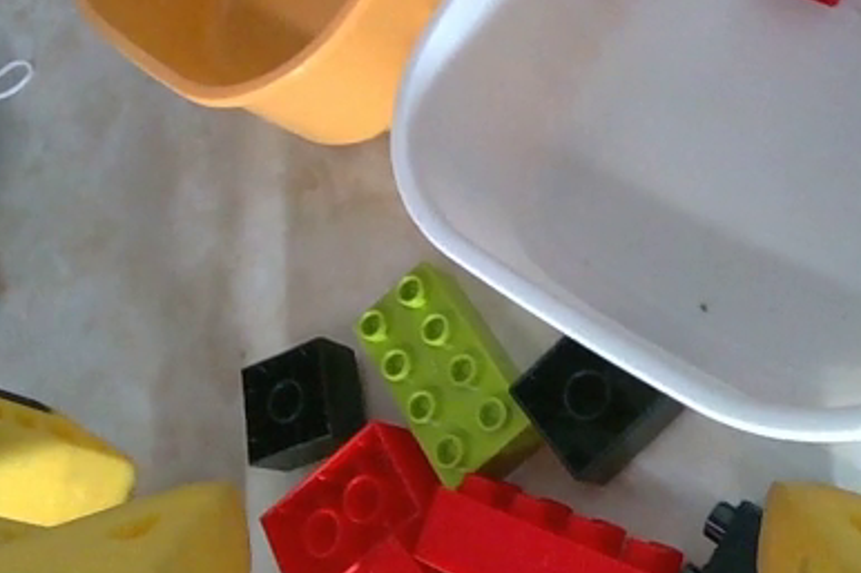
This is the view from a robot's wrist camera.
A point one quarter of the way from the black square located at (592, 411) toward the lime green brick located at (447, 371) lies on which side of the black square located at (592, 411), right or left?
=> left
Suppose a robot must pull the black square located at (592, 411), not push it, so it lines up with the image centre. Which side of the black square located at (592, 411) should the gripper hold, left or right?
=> left
